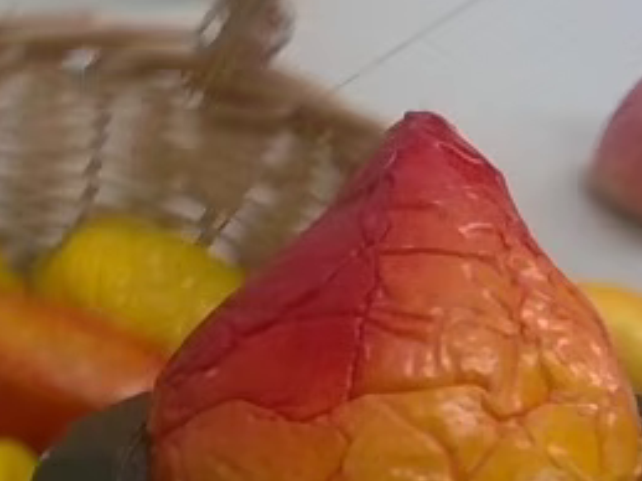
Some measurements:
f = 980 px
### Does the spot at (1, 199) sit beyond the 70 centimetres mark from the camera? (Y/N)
N

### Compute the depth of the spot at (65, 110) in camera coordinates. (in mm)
278 millimetres

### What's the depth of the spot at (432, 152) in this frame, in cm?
9.5 centimetres

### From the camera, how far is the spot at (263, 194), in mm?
281 millimetres

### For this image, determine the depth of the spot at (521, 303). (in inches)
3.2 inches

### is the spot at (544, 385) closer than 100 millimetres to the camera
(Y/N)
Y

